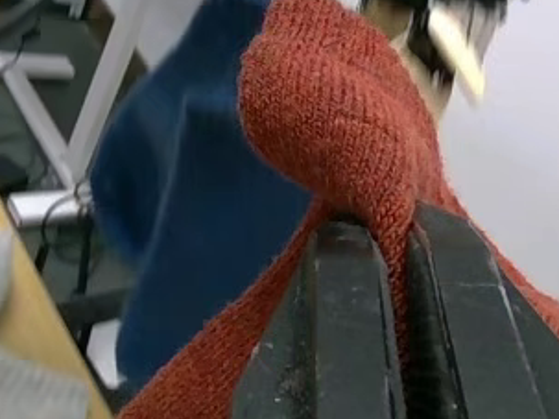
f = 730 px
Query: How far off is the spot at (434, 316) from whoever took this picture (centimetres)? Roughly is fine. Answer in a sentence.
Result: It's roughly 7 cm from the lens.
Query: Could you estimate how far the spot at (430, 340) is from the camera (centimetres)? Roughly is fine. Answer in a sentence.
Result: The spot at (430, 340) sits about 7 cm away.
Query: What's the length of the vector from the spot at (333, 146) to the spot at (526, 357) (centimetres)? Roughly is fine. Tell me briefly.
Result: Somewhere around 4 cm.
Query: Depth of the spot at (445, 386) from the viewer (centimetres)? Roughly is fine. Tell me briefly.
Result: 7 cm from the camera.
